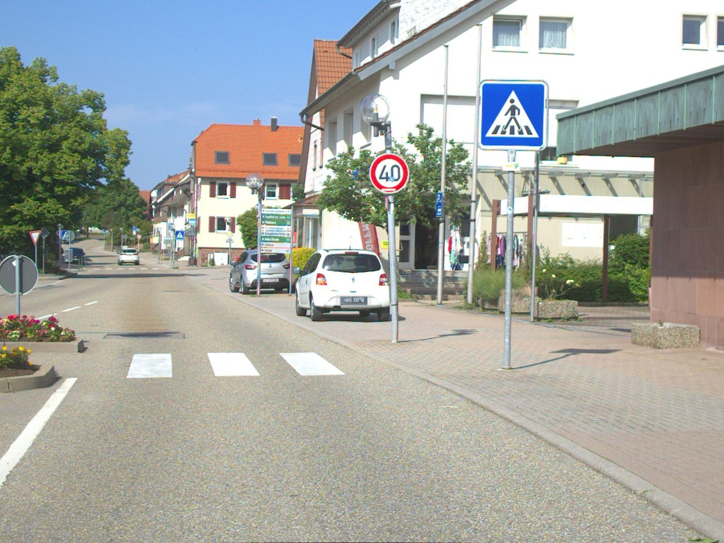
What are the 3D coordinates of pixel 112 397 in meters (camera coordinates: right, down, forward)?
(-2.49, 1.25, 15.45)

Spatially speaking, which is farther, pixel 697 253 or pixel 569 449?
pixel 697 253

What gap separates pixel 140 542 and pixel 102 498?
4.92 ft

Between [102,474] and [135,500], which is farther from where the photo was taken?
[102,474]

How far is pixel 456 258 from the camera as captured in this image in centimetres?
4847

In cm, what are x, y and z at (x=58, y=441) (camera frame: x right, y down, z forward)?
(-234, 131, 1192)

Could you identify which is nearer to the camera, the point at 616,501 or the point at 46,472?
the point at 616,501

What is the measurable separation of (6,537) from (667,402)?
8241mm

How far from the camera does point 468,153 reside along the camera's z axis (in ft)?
139

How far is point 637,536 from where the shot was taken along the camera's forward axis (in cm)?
822

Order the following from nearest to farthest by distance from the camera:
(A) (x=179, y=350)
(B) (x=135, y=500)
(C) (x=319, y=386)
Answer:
1. (B) (x=135, y=500)
2. (C) (x=319, y=386)
3. (A) (x=179, y=350)

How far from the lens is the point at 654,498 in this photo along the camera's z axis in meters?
9.12

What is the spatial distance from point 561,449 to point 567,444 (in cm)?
16

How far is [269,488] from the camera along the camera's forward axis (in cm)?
970

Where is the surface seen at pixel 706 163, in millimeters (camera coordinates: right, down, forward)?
(4991, -1554, 22548)

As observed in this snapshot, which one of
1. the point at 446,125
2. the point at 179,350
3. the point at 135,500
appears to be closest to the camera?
the point at 135,500

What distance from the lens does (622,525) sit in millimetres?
8577

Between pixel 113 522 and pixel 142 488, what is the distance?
1.16 m

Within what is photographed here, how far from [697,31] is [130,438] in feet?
128

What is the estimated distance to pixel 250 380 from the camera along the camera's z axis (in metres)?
17.3

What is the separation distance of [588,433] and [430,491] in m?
3.06

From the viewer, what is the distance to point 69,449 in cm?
1151

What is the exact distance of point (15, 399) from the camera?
1515cm
